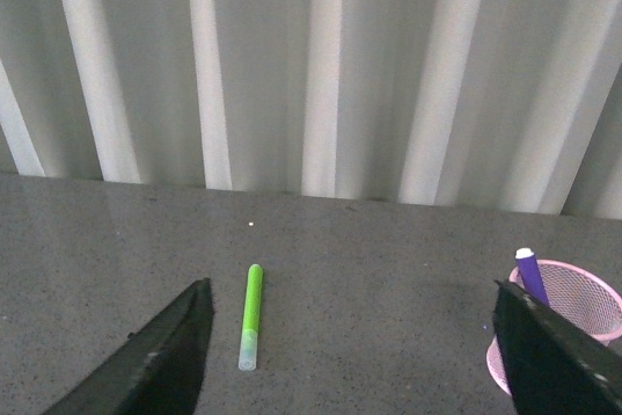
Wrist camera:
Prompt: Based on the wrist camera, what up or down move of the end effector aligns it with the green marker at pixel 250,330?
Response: 260 millimetres down

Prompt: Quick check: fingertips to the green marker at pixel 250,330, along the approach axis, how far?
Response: 245 millimetres

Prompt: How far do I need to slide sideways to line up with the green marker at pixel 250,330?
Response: 63 millimetres to the left

